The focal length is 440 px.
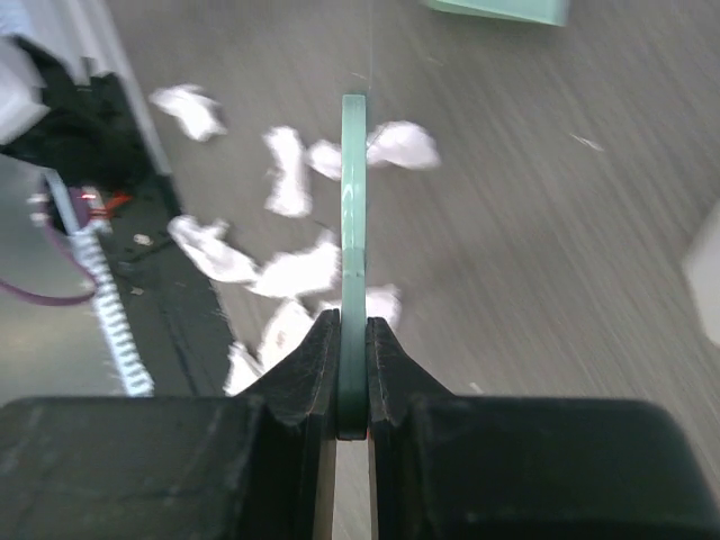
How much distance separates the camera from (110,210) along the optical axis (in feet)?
1.48

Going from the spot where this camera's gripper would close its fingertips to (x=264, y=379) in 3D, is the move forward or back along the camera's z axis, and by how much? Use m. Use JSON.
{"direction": "back", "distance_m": 0.059}

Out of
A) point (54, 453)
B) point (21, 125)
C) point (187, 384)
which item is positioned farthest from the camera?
point (187, 384)

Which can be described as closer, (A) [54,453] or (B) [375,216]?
(A) [54,453]

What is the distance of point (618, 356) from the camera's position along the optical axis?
37.3 centimetres

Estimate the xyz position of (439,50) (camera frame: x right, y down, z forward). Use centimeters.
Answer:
(7.4, -20.8, 41.5)

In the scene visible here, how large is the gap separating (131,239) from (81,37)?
23.7 centimetres

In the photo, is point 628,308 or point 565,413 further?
point 628,308

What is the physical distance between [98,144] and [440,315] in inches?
13.03

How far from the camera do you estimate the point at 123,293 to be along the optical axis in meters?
0.45

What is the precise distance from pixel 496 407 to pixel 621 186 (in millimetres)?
417

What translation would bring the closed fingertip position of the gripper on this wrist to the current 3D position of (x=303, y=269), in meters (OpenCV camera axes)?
(-0.052, -0.018, 0.264)

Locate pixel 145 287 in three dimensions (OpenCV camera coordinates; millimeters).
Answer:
(-220, 18, 445)

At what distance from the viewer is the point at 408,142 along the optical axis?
0.40 metres

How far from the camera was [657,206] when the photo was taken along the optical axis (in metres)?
0.38

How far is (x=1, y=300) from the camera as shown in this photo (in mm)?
473

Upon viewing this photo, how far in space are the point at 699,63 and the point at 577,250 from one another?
0.19 meters

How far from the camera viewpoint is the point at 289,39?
1.443ft

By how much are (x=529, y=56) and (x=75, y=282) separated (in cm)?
50.5

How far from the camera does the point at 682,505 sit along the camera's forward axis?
0.03 meters

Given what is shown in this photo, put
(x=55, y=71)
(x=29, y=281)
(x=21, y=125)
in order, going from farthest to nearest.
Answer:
(x=29, y=281) → (x=55, y=71) → (x=21, y=125)

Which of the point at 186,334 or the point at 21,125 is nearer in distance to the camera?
the point at 21,125

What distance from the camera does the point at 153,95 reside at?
0.46 m

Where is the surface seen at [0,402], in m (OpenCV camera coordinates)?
(-0.384, 0.141, 0.463)

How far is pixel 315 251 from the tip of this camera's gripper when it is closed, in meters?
0.27

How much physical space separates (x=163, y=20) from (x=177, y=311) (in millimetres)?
309

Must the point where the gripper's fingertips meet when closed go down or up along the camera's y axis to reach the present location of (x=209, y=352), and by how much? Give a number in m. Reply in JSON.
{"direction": "down", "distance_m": 0.063}
